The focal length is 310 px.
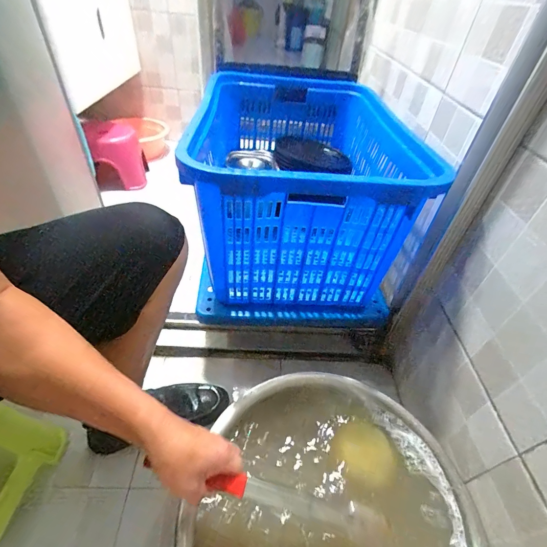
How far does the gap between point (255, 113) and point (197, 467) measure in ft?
3.331

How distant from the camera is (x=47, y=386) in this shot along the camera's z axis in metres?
0.333

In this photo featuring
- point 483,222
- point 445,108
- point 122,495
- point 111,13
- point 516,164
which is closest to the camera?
point 516,164

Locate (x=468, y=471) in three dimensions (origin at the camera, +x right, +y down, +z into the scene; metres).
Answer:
(0.349, 0.354, 0.554)

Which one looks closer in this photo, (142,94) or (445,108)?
(445,108)

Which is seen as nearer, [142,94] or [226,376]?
[226,376]

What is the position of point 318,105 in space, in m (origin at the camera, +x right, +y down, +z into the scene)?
(0.148, -0.548, 1.012)

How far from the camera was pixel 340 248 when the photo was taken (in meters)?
0.620

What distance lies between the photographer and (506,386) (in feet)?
1.548

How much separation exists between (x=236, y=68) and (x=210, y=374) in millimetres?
912

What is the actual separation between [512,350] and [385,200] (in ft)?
0.989

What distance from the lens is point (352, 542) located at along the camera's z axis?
472 mm

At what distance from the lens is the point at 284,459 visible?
553mm

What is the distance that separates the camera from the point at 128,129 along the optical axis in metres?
1.369

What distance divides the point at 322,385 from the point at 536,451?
1.109 ft

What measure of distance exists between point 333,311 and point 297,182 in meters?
0.356

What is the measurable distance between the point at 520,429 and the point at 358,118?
2.883 ft

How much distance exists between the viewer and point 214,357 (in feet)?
2.707

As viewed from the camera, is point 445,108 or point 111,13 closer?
point 445,108

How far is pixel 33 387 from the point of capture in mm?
329

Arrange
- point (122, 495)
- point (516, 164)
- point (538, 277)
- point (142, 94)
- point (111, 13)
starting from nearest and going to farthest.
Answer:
point (538, 277)
point (516, 164)
point (122, 495)
point (111, 13)
point (142, 94)

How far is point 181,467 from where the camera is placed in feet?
1.139

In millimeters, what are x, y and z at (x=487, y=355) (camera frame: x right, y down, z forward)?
(356, 137, 516)
